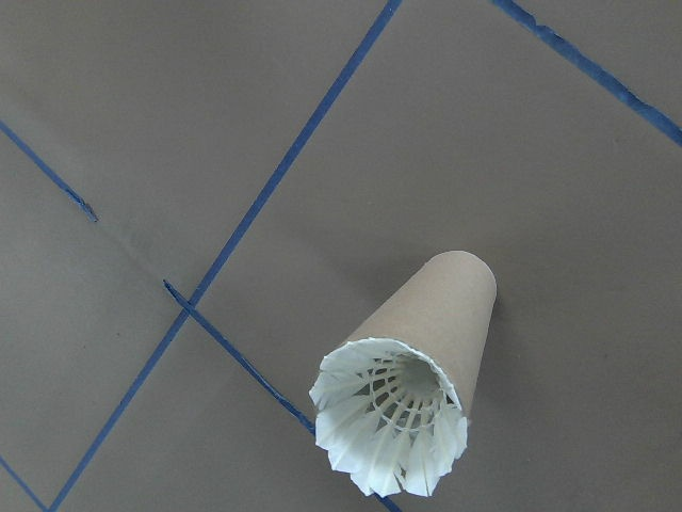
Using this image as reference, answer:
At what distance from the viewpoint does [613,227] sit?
1.216 feet

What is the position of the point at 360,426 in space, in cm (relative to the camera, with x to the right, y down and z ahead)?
(1.0, 8.0, 24.8)

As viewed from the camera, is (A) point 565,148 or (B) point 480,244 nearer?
(A) point 565,148

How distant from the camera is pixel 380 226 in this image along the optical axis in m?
0.43

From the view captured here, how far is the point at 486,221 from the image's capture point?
0.40m

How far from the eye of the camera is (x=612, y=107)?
14.03 inches

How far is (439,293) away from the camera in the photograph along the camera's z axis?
28.4cm

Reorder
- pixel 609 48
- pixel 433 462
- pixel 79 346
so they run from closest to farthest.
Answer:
pixel 433 462 → pixel 609 48 → pixel 79 346

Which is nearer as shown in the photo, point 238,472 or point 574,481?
point 574,481

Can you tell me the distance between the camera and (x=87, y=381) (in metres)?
0.60

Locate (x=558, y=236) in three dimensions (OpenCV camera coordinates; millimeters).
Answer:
(168, -22, 385)

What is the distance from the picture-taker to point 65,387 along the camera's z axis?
618 millimetres

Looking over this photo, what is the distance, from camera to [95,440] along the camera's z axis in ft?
2.02

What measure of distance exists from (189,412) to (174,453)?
62mm

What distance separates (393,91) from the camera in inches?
16.10

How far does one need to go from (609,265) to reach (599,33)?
0.17 m

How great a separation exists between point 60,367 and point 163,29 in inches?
16.37

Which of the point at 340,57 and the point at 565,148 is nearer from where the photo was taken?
the point at 565,148

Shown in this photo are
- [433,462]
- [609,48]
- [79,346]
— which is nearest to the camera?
[433,462]

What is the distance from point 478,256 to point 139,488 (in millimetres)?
492

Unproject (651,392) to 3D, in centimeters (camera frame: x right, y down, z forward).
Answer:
(23.8, 9.7, 38.2)

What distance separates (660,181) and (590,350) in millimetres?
135

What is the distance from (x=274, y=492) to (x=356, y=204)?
1.050ft
